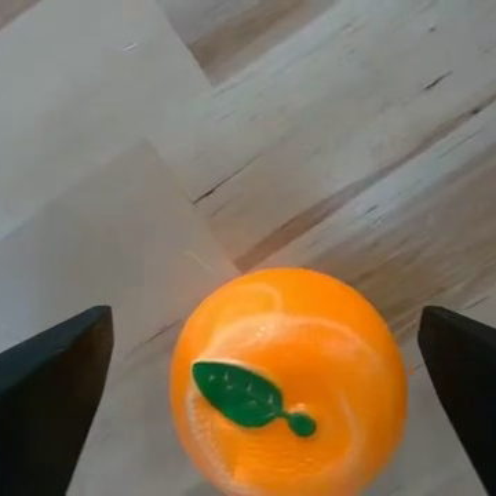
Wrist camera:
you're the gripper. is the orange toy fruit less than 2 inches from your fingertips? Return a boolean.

True

